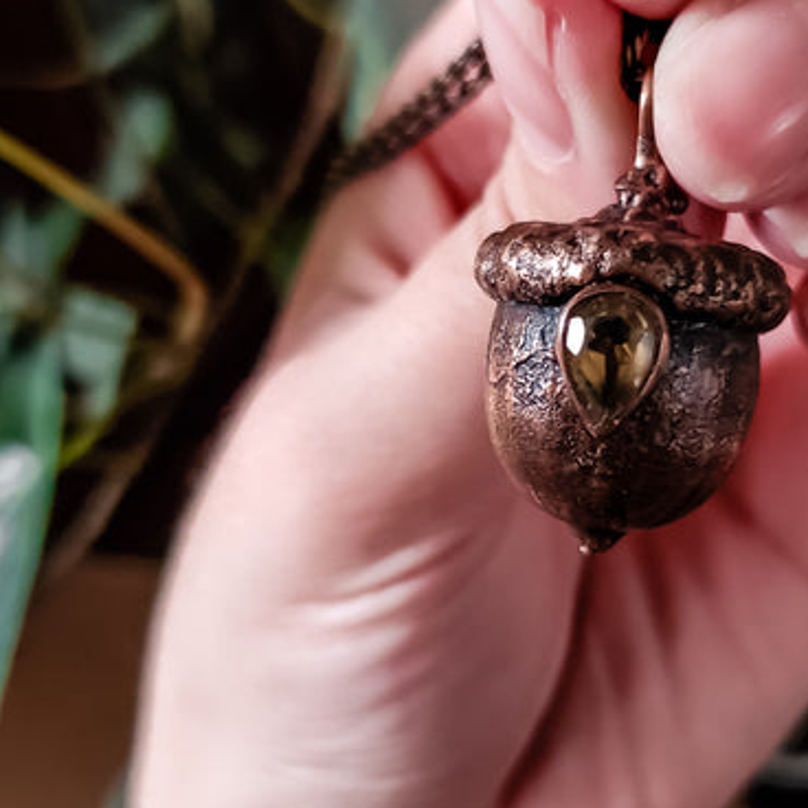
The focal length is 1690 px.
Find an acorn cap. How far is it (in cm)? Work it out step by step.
Pixel: (633, 264)
Edge pixels: (479, 249), (789, 286)
Size in pixels = sqrt((789 - 479)**2 + (286 - 249)**2) = 312 px
True size ~ 2.2 cm
Depth = focal length * true size / size in pixels = 1690 * 2.2 / 312 = 11.9 cm
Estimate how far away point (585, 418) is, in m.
0.12
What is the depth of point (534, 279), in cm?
12.3
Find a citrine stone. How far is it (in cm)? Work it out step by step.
Pixel: (611, 352)
Edge pixels: (600, 431), (620, 286)
Size in pixels = sqrt((620 - 600)**2 + (431 - 286)**2) = 146 px
True size ~ 1.0 cm
Depth = focal length * true size / size in pixels = 1690 * 1.0 / 146 = 11.6 cm
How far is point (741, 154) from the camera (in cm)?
12.5
